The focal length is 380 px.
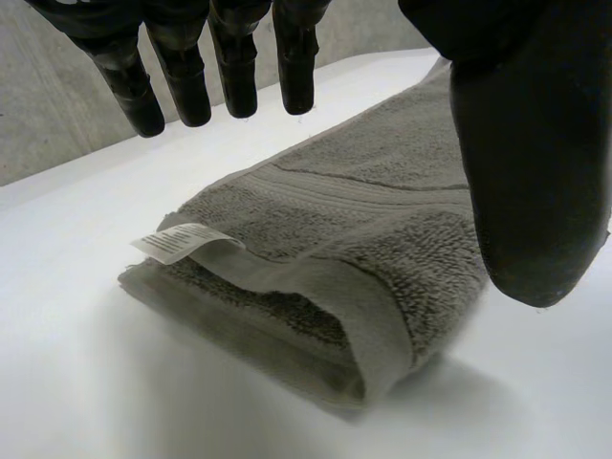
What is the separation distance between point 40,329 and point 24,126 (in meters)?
0.47

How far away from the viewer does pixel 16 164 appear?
54.3 cm

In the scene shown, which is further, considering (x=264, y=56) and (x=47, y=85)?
(x=264, y=56)

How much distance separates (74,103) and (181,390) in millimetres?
581

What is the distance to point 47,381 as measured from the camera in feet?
0.56

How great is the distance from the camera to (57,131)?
1.859ft

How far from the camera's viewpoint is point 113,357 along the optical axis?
0.579 ft

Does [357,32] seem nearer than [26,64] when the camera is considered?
No

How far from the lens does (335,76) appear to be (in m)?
0.73

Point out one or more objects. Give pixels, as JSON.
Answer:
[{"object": "white label", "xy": [177, 240]}]

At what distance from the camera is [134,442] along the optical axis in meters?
0.14

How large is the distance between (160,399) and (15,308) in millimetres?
144

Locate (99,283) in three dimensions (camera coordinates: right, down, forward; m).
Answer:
(-0.130, 0.032, 0.234)

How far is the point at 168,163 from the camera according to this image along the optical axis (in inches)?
17.27

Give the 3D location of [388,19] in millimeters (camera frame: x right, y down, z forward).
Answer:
(215, -560, 978)

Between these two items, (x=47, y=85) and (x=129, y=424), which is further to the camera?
(x=47, y=85)

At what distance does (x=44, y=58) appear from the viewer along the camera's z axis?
534 mm

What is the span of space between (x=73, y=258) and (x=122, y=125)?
426 mm
